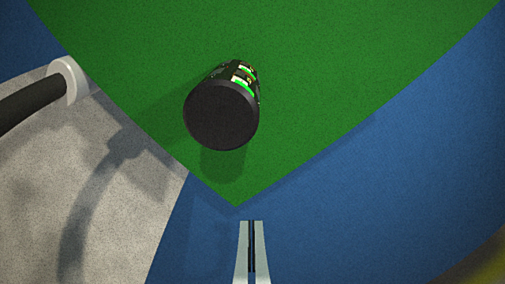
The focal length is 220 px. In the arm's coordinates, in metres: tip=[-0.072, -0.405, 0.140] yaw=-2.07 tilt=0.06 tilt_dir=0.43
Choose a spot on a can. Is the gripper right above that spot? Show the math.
Can: pixel (224, 106)
Spot straight below the gripper: (257, 110)
Offset right in the picture ≈ -0.025 m
Offset up in the picture ≈ 0.049 m
Picture right, in the arm's axes = (cos(yaw), sin(yaw)) = (cos(-2.07), sin(-2.07)) = (-0.479, -0.878)
Picture up, in the arm's axes = (-sin(yaw), cos(yaw)) = (0.878, -0.479)
Move = offset right × picture right + offset up × picture up = -0.025 × (-0.479, -0.878) + 0.049 × (0.878, -0.479) = (0.055, -0.002) m
Target = tip + move = (-0.072, -0.405) + (0.055, -0.002) = (-0.017, -0.407) m
Distance to move = √(0.055² + (-0.002)²) = 0.055 m
Lined up (within 0.02 m)? 0.055 ≥ 0.02, so no
